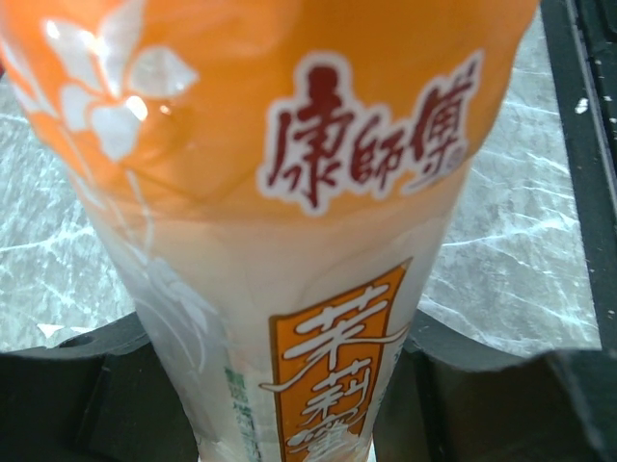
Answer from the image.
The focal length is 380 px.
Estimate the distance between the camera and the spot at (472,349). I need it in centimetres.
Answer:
7.4 cm.
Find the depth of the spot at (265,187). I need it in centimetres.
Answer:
4.5 cm.
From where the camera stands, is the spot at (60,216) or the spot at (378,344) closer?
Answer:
The spot at (378,344).
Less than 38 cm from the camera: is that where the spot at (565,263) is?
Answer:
Yes.
